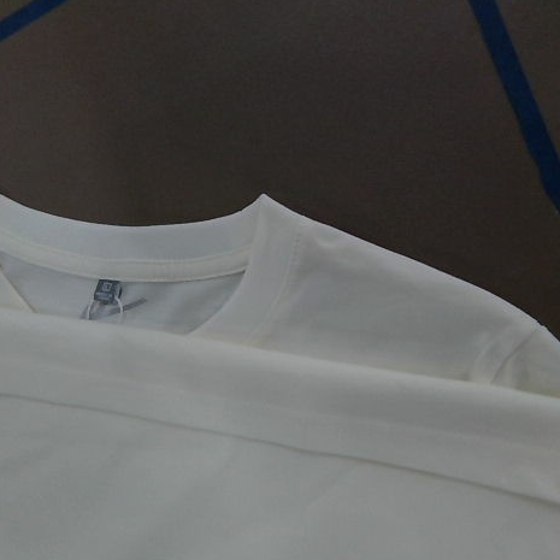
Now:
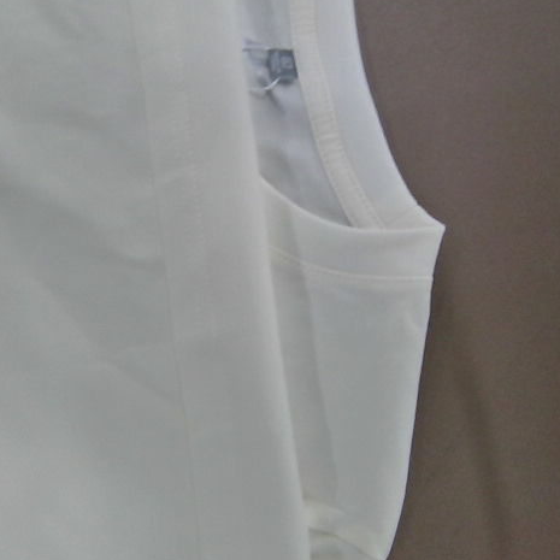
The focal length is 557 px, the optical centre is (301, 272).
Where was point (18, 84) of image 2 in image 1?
out of view
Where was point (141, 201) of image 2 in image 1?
out of view
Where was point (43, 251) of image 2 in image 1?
out of view
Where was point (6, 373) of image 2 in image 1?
out of view
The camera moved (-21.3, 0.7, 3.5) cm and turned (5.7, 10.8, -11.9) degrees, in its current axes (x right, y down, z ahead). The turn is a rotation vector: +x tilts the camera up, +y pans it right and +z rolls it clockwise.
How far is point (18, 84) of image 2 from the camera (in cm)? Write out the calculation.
Same point in image 1: out of view, so can't triangulate
Depth by eye ≈ 24.2 cm
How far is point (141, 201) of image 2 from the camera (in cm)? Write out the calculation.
Same point in image 1: out of view, so can't triangulate
Depth by eye ≈ 23.5 cm
